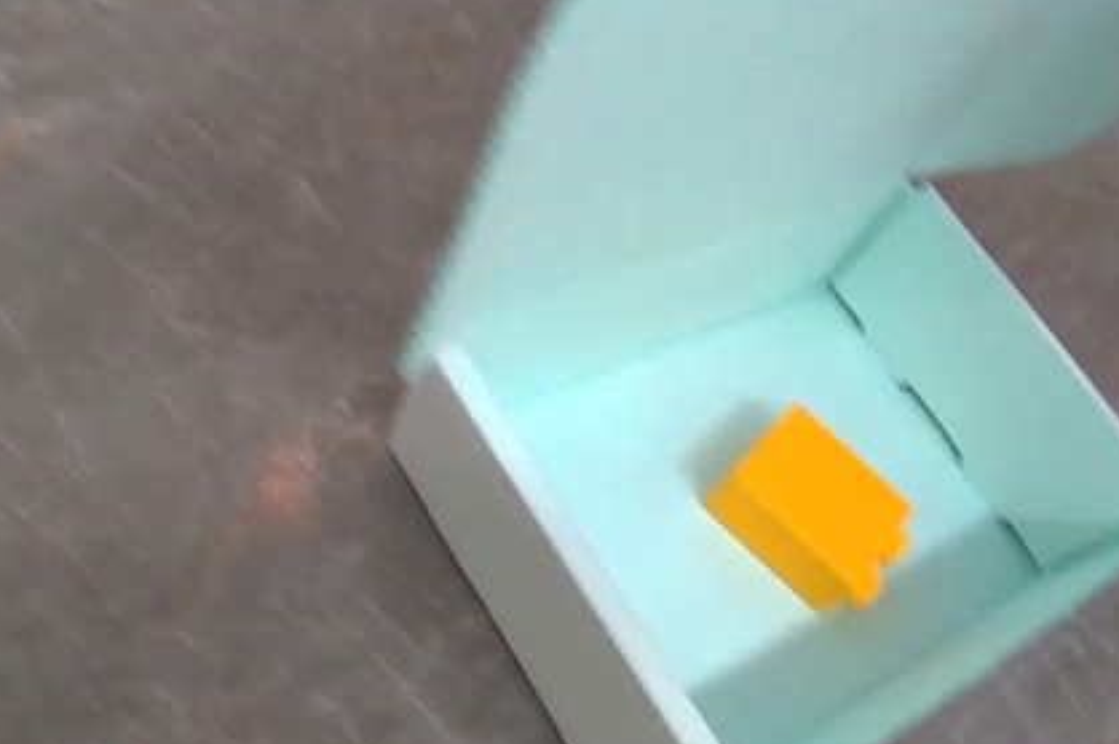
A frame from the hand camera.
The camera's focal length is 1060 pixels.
A gripper closing on the small orange block at (804, 504) needs an opening of about 4.0 centimetres.
The distance from the camera to the paper box is 22.2 centimetres.
